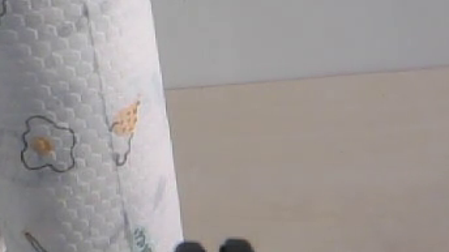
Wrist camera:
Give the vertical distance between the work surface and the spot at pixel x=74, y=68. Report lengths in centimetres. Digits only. 20.0
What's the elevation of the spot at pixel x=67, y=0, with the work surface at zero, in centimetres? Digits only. 22.6
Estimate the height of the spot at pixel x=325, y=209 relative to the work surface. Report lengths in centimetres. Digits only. 0.0
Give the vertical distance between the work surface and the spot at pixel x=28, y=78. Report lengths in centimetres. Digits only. 19.9
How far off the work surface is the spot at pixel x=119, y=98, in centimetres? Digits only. 18.4
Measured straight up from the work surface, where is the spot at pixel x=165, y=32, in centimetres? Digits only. 6.7
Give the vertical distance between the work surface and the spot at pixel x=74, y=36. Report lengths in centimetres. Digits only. 21.3
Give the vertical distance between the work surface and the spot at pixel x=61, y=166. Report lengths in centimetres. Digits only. 16.2
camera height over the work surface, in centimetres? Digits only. 28.5
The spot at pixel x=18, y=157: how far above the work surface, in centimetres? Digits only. 16.6
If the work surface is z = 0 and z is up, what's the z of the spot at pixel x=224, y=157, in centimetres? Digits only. 0.0
